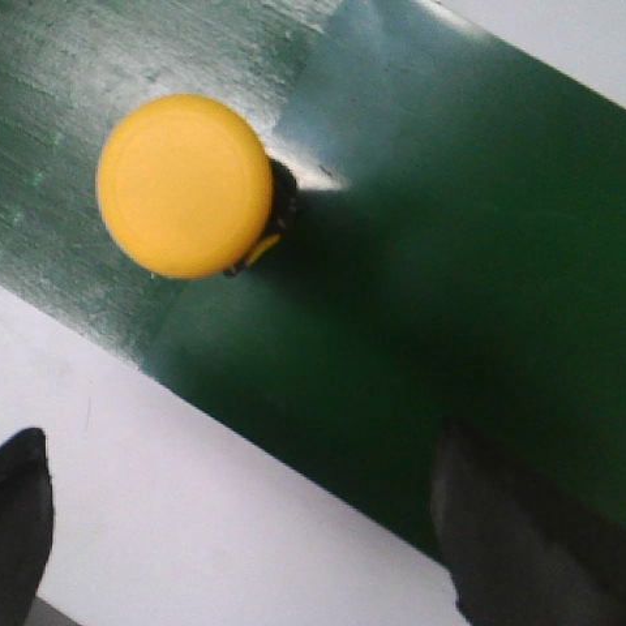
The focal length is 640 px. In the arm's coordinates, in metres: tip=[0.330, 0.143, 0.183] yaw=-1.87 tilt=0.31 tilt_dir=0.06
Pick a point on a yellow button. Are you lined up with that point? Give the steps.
Yellow button: pixel (184, 179)
Going straight down, the gripper lands at: (285, 375)
Offset right in the picture ≈ -0.011 m
Offset up in the picture ≈ 0.053 m
Picture right, in the arm's axes = (cos(yaw), sin(yaw)) = (cos(-1.87), sin(-1.87)) = (-0.295, -0.956)
Picture up, in the arm's axes = (-sin(yaw), cos(yaw)) = (0.956, -0.295)
Move = offset right · picture right + offset up · picture up = -0.011 · (-0.295, -0.956) + 0.053 · (0.956, -0.295) = (0.054, -0.005) m
Target = tip + move = (0.330, 0.143) + (0.054, -0.005) = (0.384, 0.138) m
Length of the move = √(0.054² + (-0.005)²) = 0.054 m
Lined up (within 0.02 m)? 0.054 ≥ 0.02, so no
